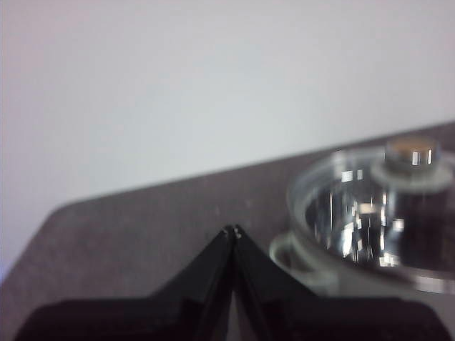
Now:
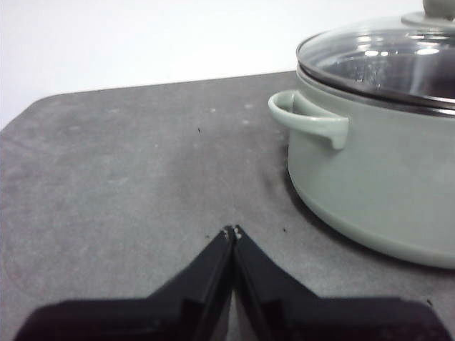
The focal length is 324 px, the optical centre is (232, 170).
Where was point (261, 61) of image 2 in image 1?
[254, 150]
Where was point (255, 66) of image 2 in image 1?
[249, 156]
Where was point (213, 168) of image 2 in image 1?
hidden
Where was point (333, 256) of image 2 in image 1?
out of view
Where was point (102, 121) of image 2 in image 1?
[117, 233]
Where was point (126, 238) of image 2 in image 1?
out of view
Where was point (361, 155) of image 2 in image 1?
hidden
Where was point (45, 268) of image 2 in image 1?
out of view
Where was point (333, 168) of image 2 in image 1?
hidden
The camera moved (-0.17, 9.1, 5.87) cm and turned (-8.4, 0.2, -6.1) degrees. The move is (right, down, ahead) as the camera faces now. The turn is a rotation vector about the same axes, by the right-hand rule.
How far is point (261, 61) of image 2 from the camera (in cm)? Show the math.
In image 1: (254, 150)
Lens distortion: small
With the camera's turn undone = (254, 150) rotated by (8.4, -0.2, 6.1) degrees = (258, 104)
Parallax in y = 104 - 61 = 43 px
Pixels from centre = 104 - 170 = -66 px
Depth = (focal length × move down - pixels from centre × move ahead) / parallax = (324 × 9.1 - (-66) × 5.87) / 43 = (2948.4 - (-387.42)) / 43 = 3335.82 / 43 = 77.6 cm
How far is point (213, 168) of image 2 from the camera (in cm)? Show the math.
In image 1: hidden, so can't triangulate
Estimated depth ≈ 41.0 cm
